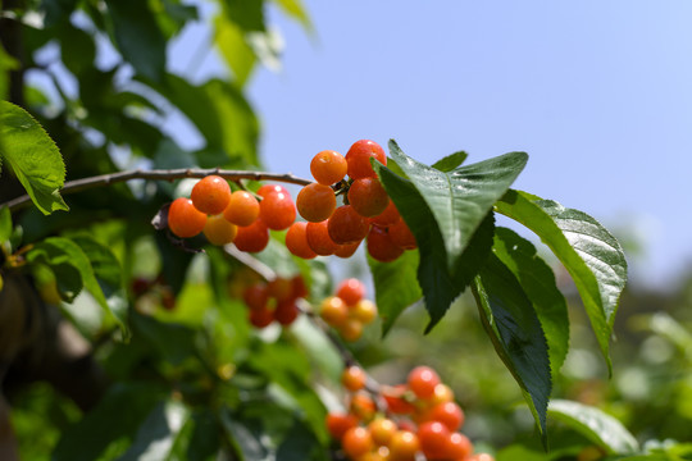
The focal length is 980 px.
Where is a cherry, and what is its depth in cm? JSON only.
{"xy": [364, 159], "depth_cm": 35.5}
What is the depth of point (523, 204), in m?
0.33
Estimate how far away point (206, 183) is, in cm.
37.9
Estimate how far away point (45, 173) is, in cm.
35.0
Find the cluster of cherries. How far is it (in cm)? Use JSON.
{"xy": [312, 206], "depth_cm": 36.2}
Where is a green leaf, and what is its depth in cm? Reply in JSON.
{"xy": [515, 334], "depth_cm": 34.2}
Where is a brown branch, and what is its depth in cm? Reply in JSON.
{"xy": [162, 176], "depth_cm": 37.1}
